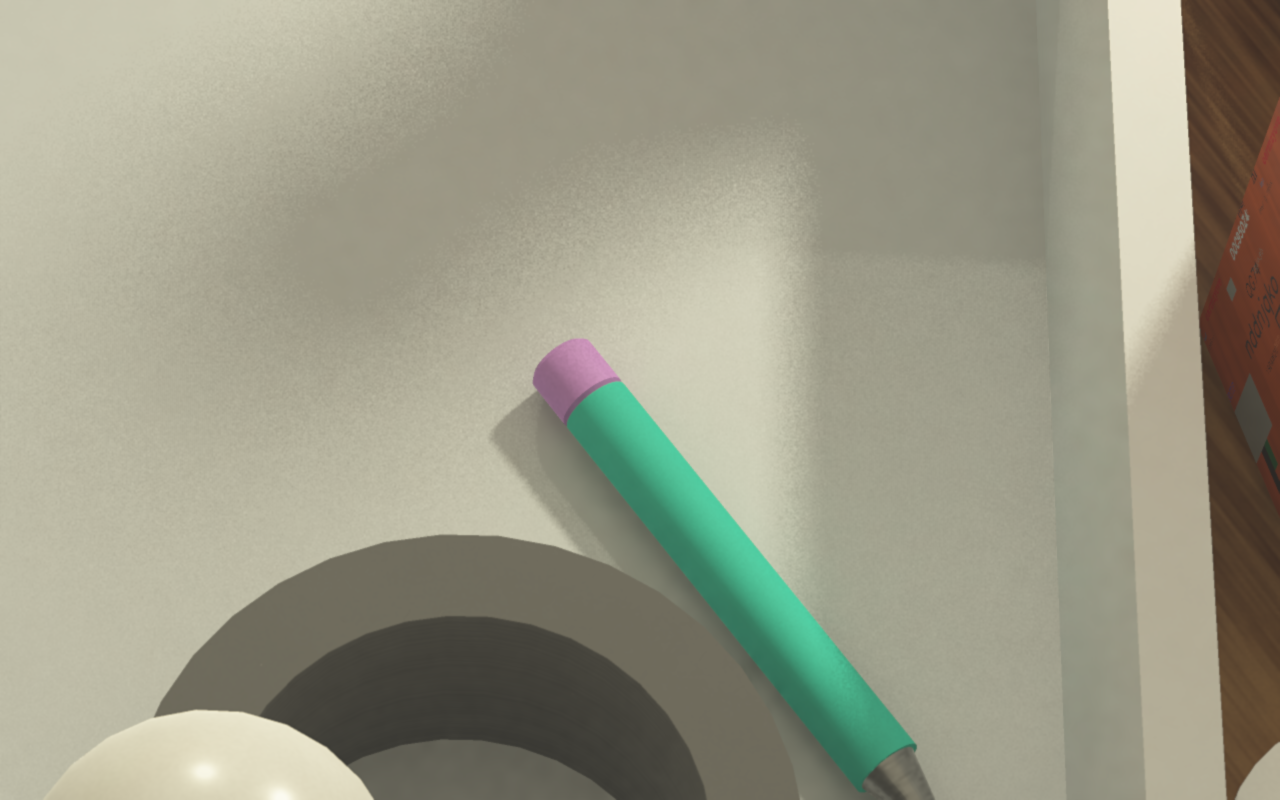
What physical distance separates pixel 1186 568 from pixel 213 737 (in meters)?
0.155

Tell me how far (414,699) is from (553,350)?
7.3 centimetres

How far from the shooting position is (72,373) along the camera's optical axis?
29.26 inches

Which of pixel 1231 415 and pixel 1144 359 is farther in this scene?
pixel 1231 415

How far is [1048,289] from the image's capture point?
29.98 inches

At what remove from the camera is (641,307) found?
75.7 centimetres

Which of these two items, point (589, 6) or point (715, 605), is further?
point (589, 6)

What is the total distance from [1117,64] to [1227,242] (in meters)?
0.052

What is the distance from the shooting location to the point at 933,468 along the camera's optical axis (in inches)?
29.33

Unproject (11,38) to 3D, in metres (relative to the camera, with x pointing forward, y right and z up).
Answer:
(0.775, -0.114, 0.065)

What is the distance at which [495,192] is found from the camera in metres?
0.766

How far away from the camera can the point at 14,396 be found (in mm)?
740

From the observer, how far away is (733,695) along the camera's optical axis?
669 mm

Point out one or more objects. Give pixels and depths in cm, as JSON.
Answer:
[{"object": "marker", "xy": [731, 573], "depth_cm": 71.9}]

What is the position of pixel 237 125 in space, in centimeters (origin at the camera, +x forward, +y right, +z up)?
(76.9, -7.2, 4.9)

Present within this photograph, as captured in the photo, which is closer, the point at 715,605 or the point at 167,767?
the point at 167,767

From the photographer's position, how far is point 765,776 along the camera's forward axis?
2.175ft

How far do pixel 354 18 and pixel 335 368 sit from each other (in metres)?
0.073
